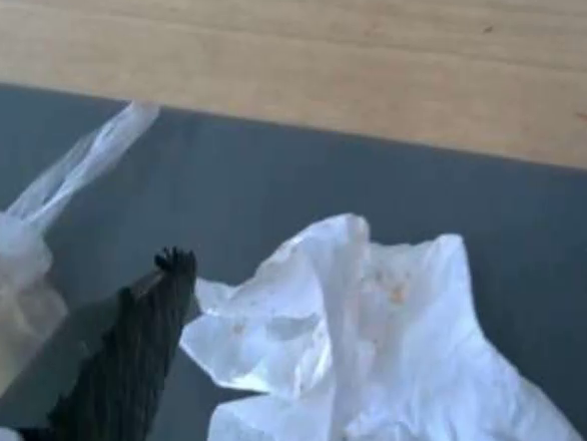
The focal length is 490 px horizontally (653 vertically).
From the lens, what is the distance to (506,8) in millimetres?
225

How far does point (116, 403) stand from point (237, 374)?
2.42 inches

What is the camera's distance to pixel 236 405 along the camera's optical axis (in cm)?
14.2

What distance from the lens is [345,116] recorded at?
0.207 m

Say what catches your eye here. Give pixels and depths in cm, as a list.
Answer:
- crumpled white tissue [373,381]: 12.7 cm

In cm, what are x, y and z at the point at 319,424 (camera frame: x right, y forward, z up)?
(0.7, 12.4, -3.9)

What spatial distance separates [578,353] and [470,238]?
0.155 feet

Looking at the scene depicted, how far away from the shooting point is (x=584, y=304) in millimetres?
156

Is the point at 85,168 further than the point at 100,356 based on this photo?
Yes

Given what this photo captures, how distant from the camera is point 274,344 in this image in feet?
0.431

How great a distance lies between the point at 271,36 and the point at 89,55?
83 mm

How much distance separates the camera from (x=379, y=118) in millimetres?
204

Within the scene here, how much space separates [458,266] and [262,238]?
0.242 feet

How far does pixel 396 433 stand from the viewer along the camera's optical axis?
0.129 metres

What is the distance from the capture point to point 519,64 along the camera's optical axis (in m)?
0.210

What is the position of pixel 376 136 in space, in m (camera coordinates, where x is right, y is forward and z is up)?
(0.034, 0.200, 0.026)

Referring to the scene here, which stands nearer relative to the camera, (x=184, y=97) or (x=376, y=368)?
(x=376, y=368)

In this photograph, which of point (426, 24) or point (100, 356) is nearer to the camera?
point (100, 356)
